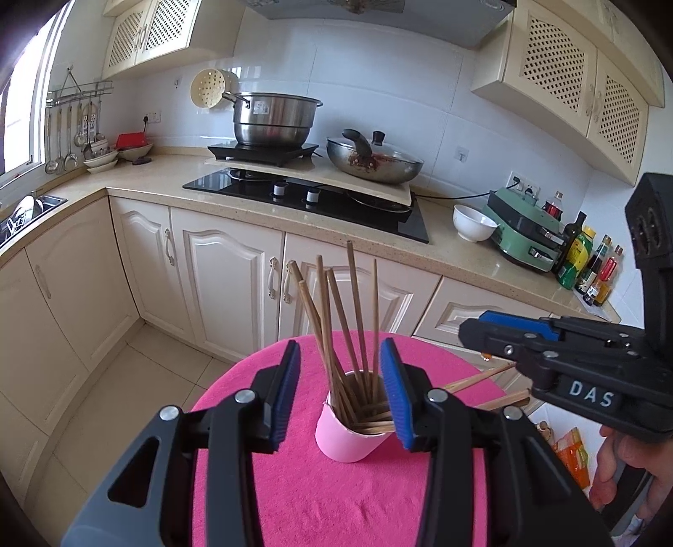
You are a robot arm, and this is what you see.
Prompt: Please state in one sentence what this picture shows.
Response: The picture shows a kitchen seen from behind black gripper jaws, with a pink container of thin wooden sticks standing on a pink-covered surface in front of a counter with cookware.

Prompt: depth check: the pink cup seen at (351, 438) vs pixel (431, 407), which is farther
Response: the pink cup seen at (351, 438)

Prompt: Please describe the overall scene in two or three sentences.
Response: The scene is a kitchen with cream cabinets, a beige countertop, and a white tiled wall, where a steel pot and a lidded pan sit above a black cooktop. A green appliance, a white bowl, and several bottles stand on the right side of the counter, while utensils hang from a rack on the left. In the foreground, black gripper jaws with blue pads flank a pink container of wooden sticks on a pink cloth, and a hand is visible at the right edge near a second gripper device.

